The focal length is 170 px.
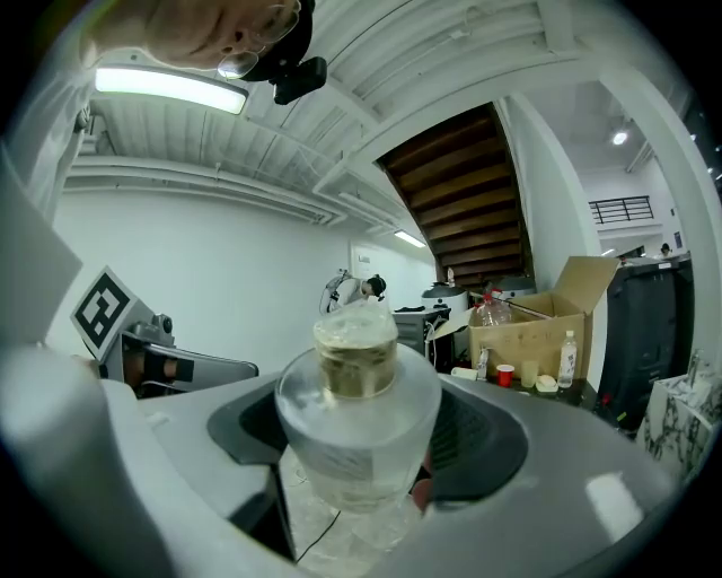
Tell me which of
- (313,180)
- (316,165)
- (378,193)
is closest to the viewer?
(316,165)

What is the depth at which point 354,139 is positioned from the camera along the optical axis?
4.742 ft

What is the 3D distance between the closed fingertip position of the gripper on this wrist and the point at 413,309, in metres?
1.620

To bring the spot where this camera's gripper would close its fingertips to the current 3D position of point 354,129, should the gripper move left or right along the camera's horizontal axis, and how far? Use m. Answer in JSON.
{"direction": "left", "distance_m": 0.064}

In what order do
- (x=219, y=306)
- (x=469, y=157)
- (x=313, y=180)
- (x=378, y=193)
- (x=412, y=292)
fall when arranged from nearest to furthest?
(x=469, y=157)
(x=219, y=306)
(x=313, y=180)
(x=378, y=193)
(x=412, y=292)

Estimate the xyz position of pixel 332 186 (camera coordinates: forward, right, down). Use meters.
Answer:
(2.176, -0.420, -1.421)

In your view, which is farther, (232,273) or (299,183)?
(299,183)

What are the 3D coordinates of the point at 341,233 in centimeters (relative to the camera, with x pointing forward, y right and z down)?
(295.3, -37.2, -97.5)

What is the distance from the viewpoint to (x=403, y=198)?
74.58 inches

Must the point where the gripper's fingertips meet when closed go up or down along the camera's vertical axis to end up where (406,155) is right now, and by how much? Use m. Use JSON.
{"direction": "up", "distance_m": 1.425}

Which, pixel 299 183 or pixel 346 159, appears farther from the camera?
pixel 299 183

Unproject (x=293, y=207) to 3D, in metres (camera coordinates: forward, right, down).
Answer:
(2.253, -0.995, -1.174)

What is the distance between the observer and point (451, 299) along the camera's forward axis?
1708 millimetres

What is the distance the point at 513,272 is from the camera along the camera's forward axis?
6.741ft

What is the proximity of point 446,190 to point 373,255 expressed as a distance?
6.674 ft

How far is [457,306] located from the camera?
5.534 feet

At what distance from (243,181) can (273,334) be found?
1.839 meters

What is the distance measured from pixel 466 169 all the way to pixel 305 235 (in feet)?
7.448

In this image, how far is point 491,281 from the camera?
1562mm

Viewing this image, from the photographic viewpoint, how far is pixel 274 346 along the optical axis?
2.010 meters

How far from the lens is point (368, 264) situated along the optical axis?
335.7 cm

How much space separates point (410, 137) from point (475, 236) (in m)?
1.511

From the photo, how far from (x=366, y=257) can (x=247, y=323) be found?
234.7 cm

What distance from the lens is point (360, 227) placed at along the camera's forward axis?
3303mm

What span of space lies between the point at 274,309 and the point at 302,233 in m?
1.200

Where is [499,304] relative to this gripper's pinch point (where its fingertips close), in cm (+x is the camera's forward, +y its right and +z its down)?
(83.2, 90.9, 5.7)
